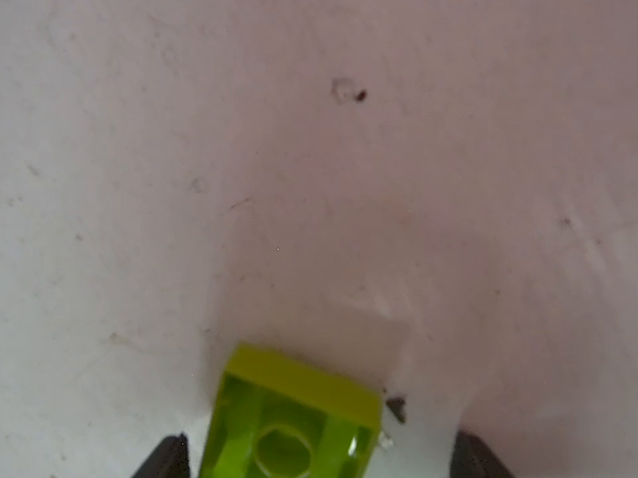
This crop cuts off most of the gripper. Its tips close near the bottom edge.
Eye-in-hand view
> For the lime green lego located at [293, 431], what's the left/right correction for the gripper in centimeters? Just the number. Use signs: + is right.
-0.3
